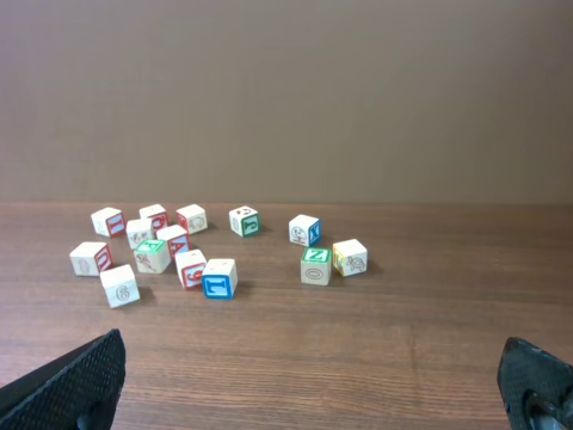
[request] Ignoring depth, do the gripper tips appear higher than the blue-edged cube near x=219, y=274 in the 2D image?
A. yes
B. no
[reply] B.
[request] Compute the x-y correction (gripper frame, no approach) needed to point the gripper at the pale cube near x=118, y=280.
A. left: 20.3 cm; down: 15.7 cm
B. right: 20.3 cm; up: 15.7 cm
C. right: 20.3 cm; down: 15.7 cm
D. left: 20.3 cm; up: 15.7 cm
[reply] A.
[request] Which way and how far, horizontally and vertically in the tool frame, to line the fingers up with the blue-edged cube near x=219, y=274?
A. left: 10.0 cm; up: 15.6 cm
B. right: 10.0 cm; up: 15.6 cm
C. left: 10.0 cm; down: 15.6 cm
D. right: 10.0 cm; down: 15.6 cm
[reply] C.
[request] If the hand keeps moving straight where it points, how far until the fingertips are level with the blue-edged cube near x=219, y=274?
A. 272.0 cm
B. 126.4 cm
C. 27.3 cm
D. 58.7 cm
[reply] C.
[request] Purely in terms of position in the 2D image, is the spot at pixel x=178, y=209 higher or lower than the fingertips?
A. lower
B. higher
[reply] B.
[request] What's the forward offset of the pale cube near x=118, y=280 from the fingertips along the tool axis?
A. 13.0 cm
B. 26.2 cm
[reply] B.
